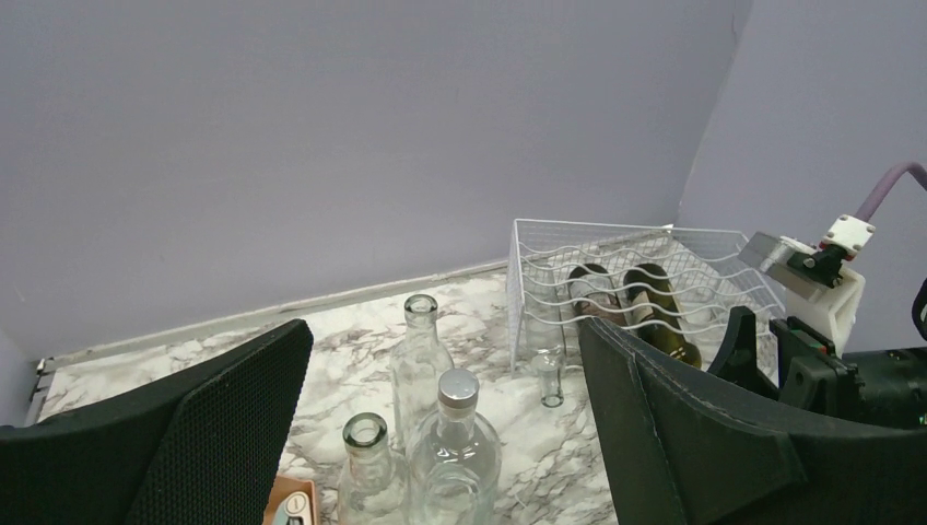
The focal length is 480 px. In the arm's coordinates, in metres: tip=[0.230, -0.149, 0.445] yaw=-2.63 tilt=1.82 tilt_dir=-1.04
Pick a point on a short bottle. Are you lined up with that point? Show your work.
Short bottle: at (375, 473)
Going straight down, the gripper lands: below the image
Offset right in the image ≈ -0.045 m
Offset up in the image ≈ 0.072 m
Image right, in the arm's axes = (cos(yaw), sin(yaw)) = (cos(-2.63), sin(-2.63)) = (-0.872, -0.490)
Image up, in the arm's axes = (-sin(yaw), cos(yaw)) = (0.490, -0.872)
Move = offset right × image right + offset up × image up = -0.045 × (-0.872, -0.490) + 0.072 × (0.490, -0.872) = (0.075, -0.041) m
Target = tip + move = (0.230, -0.149) + (0.075, -0.041) = (0.305, -0.190) m
Length of the move = √(0.075² + (-0.041)²) = 0.085 m
Lined up (within 0.02 m)? 0.085 ≥ 0.02, so no
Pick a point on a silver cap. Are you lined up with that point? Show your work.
Silver cap: at (458, 383)
Going straight down, the gripper lands: below the image
Offset right in the image ≈ 0.012 m
Offset up in the image ≈ 0.147 m
Image right, in the arm's axes = (cos(yaw), sin(yaw)) = (cos(-2.63), sin(-2.63)) = (-0.872, -0.490)
Image up, in the arm's axes = (-sin(yaw), cos(yaw)) = (0.490, -0.872)
Move = offset right × image right + offset up × image up = 0.012 × (-0.872, -0.490) + 0.147 × (0.490, -0.872) = (0.062, -0.134) m
Target = tip + move = (0.230, -0.149) + (0.062, -0.134) = (0.292, -0.283) m
Length of the move = √(0.062² + (-0.134)²) = 0.148 m
Lined up (within 0.02 m)? 0.148 ≥ 0.02, so no
